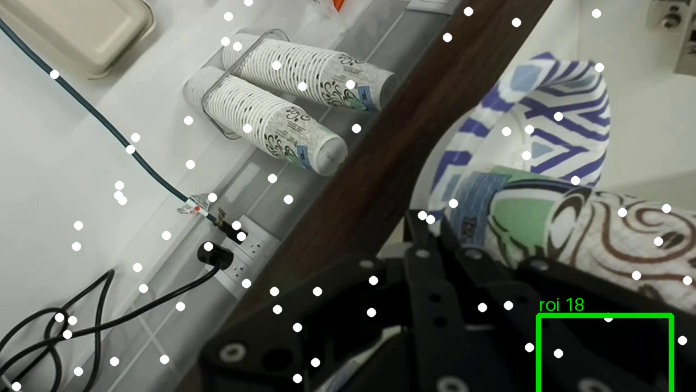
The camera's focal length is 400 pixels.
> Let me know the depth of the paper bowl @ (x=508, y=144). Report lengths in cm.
22.1 cm.
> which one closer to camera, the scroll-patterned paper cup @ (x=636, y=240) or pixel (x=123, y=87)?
The scroll-patterned paper cup @ (x=636, y=240).
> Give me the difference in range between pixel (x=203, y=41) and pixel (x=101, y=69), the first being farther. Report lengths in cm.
15.4 cm.
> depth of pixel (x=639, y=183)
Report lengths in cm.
36.1 cm.
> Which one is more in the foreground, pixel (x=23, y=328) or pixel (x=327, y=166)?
Pixel (x=327, y=166).
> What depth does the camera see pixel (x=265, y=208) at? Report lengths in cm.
72.2 cm.
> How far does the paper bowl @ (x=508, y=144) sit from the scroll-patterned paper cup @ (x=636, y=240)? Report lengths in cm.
9.7 cm.
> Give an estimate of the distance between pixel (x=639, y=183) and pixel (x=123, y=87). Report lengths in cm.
75.7 cm.
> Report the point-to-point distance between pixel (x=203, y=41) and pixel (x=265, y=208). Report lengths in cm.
34.3 cm.
